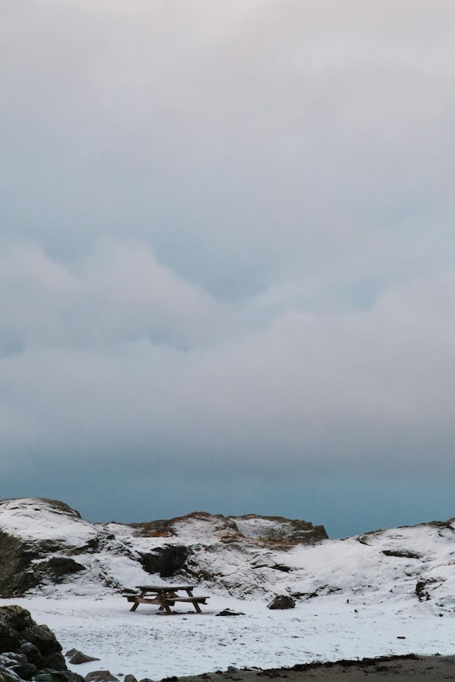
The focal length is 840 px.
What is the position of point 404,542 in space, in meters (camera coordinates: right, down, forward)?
(11.32, 13.08, 53.40)

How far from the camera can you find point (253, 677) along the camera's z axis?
75.0 ft

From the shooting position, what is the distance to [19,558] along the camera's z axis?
3986 centimetres

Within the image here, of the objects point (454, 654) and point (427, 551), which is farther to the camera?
point (427, 551)

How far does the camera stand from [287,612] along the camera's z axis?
1442 inches

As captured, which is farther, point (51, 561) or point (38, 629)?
point (51, 561)

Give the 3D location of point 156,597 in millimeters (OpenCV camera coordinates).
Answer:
(-3214, 11684, 36962)

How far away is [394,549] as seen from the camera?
50200 millimetres

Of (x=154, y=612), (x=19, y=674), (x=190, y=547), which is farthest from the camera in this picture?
(x=190, y=547)

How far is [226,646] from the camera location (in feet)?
87.9

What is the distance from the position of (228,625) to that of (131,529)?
3624cm

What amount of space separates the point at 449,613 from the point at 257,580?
11.9 m

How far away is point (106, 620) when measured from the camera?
30131 millimetres

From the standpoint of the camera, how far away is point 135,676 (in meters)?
21.9

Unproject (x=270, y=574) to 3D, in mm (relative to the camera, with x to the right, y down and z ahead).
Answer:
(2384, 13112, 45821)

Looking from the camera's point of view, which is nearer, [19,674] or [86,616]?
[19,674]

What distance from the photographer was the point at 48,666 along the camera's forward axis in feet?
63.7

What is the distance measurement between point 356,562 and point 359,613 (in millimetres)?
10654

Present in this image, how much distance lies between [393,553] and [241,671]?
27370 mm

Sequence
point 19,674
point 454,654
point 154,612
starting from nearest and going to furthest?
point 19,674 → point 454,654 → point 154,612

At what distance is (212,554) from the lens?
48.3 metres

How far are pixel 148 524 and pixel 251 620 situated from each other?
39.2 meters

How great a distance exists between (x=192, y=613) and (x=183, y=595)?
838 centimetres
